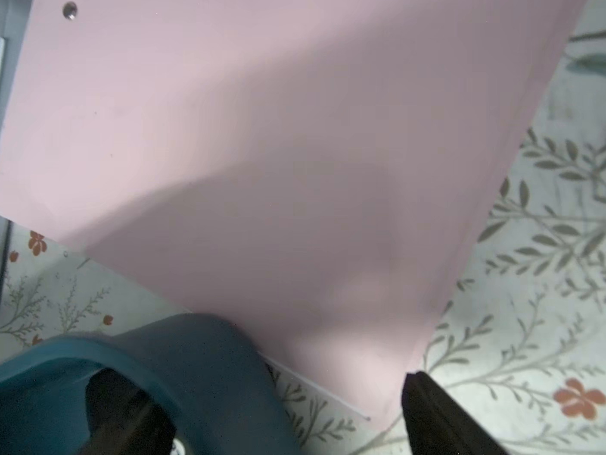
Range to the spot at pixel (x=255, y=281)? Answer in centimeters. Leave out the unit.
13.6
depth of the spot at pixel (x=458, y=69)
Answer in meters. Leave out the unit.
0.113
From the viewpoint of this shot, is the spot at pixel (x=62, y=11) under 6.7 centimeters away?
no
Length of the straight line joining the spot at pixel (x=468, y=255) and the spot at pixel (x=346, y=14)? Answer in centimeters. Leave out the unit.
10.3
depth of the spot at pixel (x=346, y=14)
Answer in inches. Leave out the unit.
4.6
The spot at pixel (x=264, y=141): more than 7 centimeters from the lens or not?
yes
